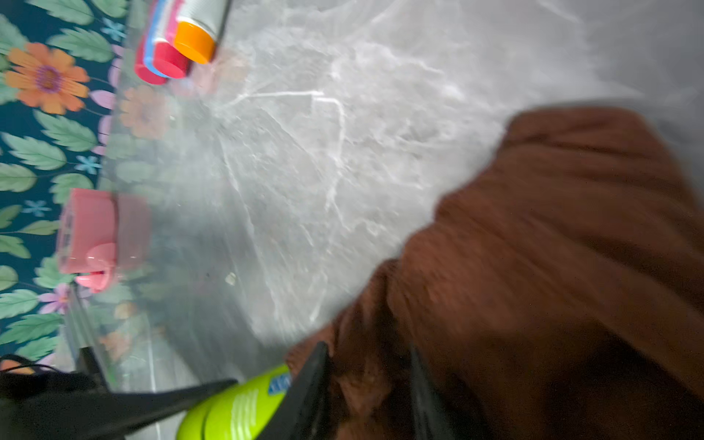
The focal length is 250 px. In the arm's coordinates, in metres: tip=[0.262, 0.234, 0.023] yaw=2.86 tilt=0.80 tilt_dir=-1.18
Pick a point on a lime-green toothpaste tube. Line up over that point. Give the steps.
Lime-green toothpaste tube: at (233, 416)
Where the gripper would land: (383, 341)
Offset right in the image ≈ -0.067 m
Offset up in the image ≈ -0.036 m
Image right, in the arm's axes = (cos(yaw), sin(yaw)) = (cos(2.86), sin(2.86)) = (-0.961, 0.278)
Image up, in the arm's axes = (-sin(yaw), cos(yaw)) = (-0.278, -0.961)
Move = offset right × image right + offset up × image up = -0.067 × (-0.961, 0.278) + (-0.036) × (-0.278, -0.961) = (0.074, 0.016) m
Goal = tip + move = (0.262, 0.234) + (0.074, 0.016) = (0.336, 0.250) m
Distance to move = √(0.074² + 0.016²) = 0.076 m
Lined up already (within 0.02 m)? 0.076 ≥ 0.02, so no
